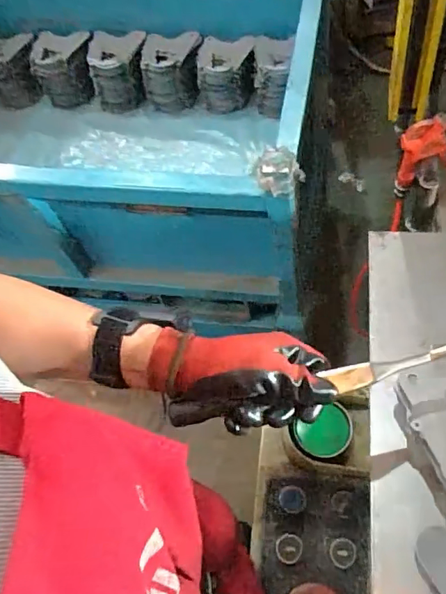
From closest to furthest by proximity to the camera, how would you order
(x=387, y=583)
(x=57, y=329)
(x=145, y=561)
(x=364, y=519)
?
(x=145, y=561) < (x=57, y=329) < (x=387, y=583) < (x=364, y=519)

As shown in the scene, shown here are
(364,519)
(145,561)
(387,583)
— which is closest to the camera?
(145,561)

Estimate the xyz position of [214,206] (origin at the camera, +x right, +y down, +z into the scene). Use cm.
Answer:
(-0.5, -14.1, 79.0)

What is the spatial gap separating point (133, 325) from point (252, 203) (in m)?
0.426

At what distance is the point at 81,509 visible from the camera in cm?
22.1

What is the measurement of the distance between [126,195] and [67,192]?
0.339ft

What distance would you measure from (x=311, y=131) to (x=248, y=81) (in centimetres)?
58.1

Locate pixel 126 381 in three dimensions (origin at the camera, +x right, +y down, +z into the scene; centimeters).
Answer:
(-7.2, 6.8, 40.2)

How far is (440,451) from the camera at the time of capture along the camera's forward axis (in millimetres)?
422

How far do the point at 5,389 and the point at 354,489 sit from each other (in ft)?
1.439

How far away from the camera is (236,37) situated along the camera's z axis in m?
1.199

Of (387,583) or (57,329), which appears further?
(387,583)

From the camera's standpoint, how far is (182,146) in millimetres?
1222

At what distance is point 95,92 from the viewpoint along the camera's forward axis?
4.165 ft

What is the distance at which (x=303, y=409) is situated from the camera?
1.277 feet

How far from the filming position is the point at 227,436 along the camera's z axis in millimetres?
1315

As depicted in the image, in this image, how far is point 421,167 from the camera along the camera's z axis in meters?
0.659

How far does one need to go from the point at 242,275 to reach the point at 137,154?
43.3 cm

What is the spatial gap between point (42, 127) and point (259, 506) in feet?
3.591

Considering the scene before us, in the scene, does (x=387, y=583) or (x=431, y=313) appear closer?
(x=387, y=583)

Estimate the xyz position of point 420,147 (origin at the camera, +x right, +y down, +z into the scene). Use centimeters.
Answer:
(26.1, -19.4, 61.6)

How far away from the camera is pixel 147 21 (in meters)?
1.238

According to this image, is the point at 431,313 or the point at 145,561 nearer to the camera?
the point at 145,561
